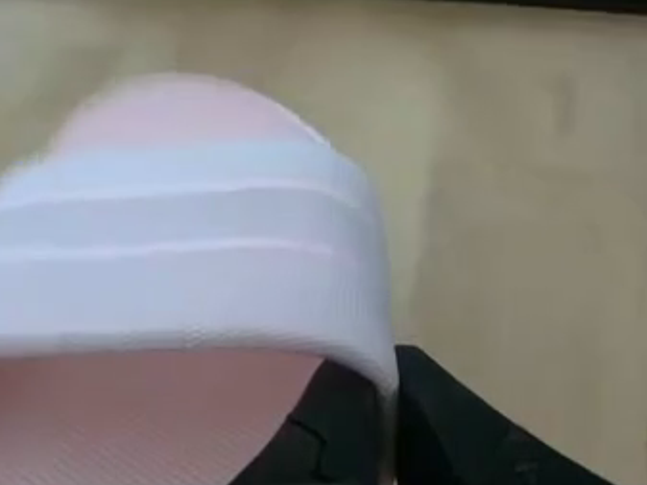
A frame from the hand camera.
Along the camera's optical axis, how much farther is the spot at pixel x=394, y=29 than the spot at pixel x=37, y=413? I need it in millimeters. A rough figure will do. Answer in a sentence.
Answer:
How much farther the spot at pixel x=394, y=29 is than the spot at pixel x=37, y=413 from the camera: 260 millimeters.
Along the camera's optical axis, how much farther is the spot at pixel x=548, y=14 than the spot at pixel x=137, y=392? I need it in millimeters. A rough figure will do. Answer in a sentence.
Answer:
How much farther the spot at pixel x=548, y=14 is than the spot at pixel x=137, y=392 from the camera: 255 millimeters.
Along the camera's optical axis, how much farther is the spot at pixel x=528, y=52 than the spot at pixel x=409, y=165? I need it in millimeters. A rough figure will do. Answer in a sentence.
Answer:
How much farther the spot at pixel x=528, y=52 is than the spot at pixel x=409, y=165 from the camera: 49 millimeters.
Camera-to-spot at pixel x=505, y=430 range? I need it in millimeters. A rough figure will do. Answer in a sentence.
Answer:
The distance from the camera to the spot at pixel x=505, y=430 is 72 millimeters.
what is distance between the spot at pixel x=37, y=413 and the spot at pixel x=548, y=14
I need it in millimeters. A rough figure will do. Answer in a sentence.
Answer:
Measured in 3D, the distance from the spot at pixel x=37, y=413 to the spot at pixel x=548, y=14 is 373 millimeters.
